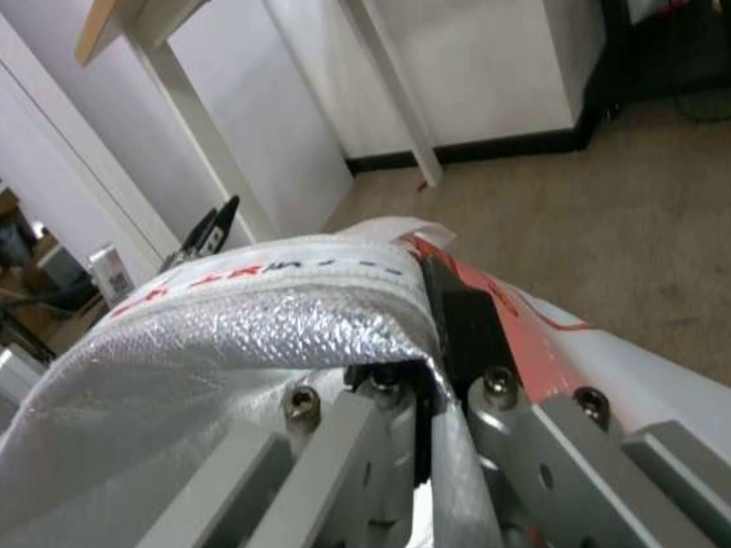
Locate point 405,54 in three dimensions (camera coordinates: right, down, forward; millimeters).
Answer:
(112, -465, 1177)

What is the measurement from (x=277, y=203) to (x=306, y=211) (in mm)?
118

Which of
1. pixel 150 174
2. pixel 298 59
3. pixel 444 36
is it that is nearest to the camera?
pixel 444 36

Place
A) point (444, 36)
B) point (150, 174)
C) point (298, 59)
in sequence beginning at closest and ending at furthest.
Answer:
point (444, 36) → point (150, 174) → point (298, 59)

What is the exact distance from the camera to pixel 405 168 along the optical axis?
147.2 centimetres

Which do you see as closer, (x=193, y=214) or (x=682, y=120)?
(x=682, y=120)

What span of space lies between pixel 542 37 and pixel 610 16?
160mm

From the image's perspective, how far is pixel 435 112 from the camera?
1238mm

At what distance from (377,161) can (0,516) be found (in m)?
1.479

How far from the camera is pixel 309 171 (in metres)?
1.550

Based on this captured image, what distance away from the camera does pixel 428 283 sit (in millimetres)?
126

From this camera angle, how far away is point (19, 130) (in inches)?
37.13

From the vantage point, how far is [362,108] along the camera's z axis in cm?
144.5

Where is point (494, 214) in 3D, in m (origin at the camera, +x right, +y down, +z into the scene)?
(0.327, -0.112, 1.056)

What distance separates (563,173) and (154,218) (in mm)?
1042

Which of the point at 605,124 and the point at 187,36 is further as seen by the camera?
the point at 187,36

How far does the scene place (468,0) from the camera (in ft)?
3.147

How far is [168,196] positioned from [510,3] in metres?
1.024

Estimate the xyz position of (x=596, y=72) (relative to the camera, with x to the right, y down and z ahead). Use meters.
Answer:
(0.574, -0.375, 1.011)

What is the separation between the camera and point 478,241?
1035 millimetres

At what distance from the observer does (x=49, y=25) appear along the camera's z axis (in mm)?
1059

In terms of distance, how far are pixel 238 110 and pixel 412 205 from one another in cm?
60.3

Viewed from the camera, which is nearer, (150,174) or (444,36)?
(444,36)
